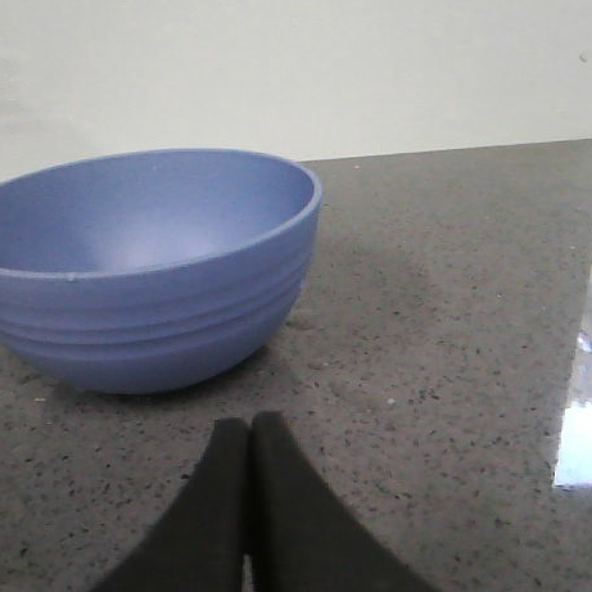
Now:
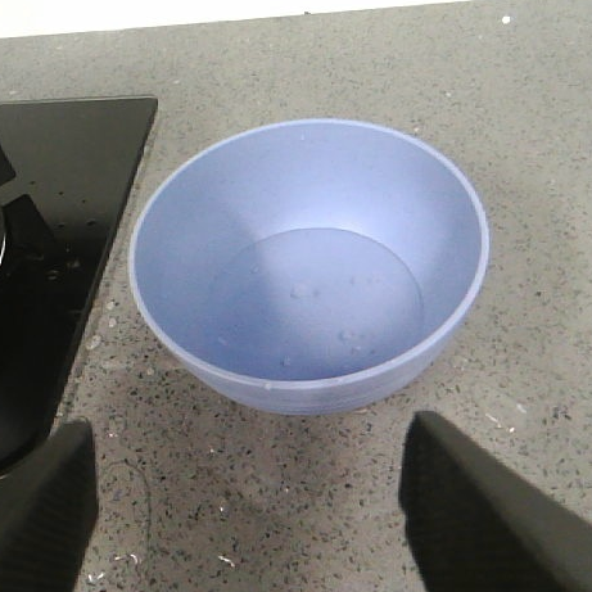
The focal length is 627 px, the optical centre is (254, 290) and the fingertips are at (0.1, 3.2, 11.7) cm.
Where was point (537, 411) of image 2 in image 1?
[402, 394]
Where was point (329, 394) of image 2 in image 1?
[144, 292]
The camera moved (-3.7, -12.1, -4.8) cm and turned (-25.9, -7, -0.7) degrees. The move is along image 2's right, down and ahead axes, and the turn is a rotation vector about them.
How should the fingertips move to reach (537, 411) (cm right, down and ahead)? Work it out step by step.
Match in image 1: (402, 394)
Lens distortion: small
Without the rotation = (402, 394) rotated by (25.9, 7, 0.7) degrees = (493, 105)
Parallax in y = 105 − 411 = -306 px
Pixels from centre = 105 − 290 = -185 px
Depth = (focal length × move down − pixels from centre × move ahead) / parallax = (627 × (-12.1) − (-185) × (-4.8)) / (-306) = (-7586.7 − 888) / (-306) = -8474.7 / (-306) = 27.7 cm
Right of the camera = (x − centre x) × depth / focal length = (537 − 254) × 27.7 / 627 = 12.5 cm
Down from the camera = (y − centre y) × depth / focal length = (411 − 290) × 27.7 / 627 = 5.3 cm
Offset = (right, down, depth) − fingertips = (12.5, 5.3, 27.7) − (0.1, 3.2, 11.7) = (12.4, 2.1, 16.0) cm
Between the fingers? no
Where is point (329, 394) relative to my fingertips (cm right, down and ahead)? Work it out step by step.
Match in image 1: (144, 292)
Lens distortion: small
Without the rotation = (144, 292) rotated by (25.9, 7, 0.7) degrees = (217, -11)
Parallax in y = -11 − 394 = -405 px
Pixels from centre = -11 − 290 = -301 px
Depth = (focal length × move down − pixels from centre × move ahead) / parallax = (627 × (-12.1) − (-301) × (-4.8)) / (-405) = (-7586.7 − 1444.8) / (-405) = -9031.5 / (-405) = 22.3 cm
Right of the camera = (x − centre x) × depth / focal length = (329 − 254) × 22.3 / 627 = 2.7 cm
Down from the camera = (y − centre y) × depth / focal length = (394 − 290) × 22.3 / 627 = 3.7 cm
Offset = (right, down, depth) − fingertips = (2.7, 3.7, 22.3) − (0.1, 3.2, 11.7) = (2.6, 0.5, 10.6) cm
Between the fingers? no
